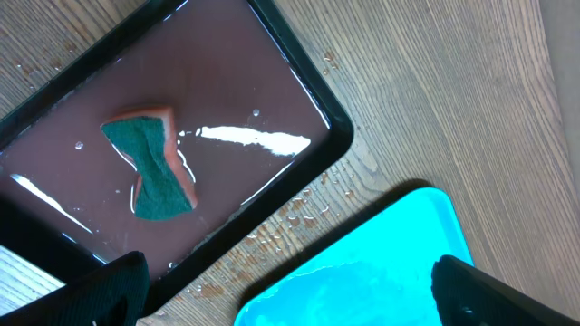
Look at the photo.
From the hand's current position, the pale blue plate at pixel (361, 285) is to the right.
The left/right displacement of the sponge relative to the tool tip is 11.5 centimetres to the left.
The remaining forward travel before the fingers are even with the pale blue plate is 20.0 centimetres.
